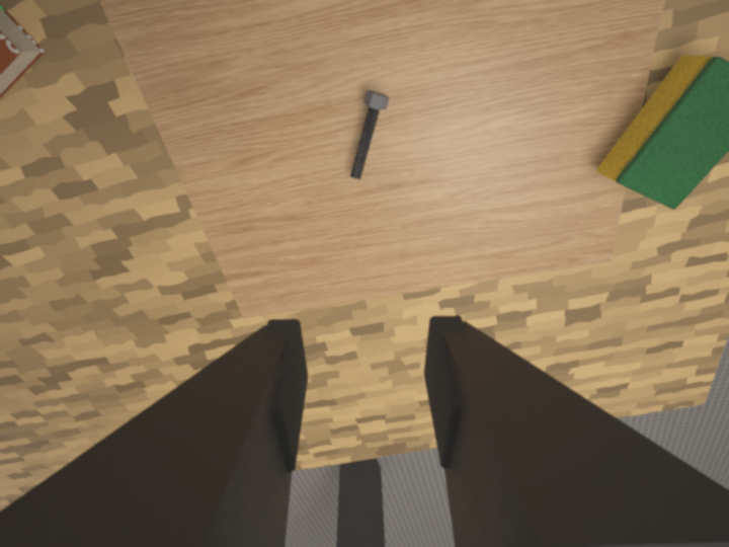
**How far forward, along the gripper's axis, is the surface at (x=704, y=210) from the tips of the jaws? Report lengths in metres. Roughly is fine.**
Roughly 0.24 m ahead of the tips.

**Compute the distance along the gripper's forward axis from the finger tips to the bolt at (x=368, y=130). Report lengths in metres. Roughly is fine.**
0.23 m ahead.

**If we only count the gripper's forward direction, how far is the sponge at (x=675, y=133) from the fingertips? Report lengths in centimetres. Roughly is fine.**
I'd say 21 cm.

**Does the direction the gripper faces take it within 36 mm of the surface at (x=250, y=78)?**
no

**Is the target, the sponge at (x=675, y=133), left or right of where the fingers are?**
Right, judging by the image.

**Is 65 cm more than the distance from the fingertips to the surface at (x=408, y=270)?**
yes

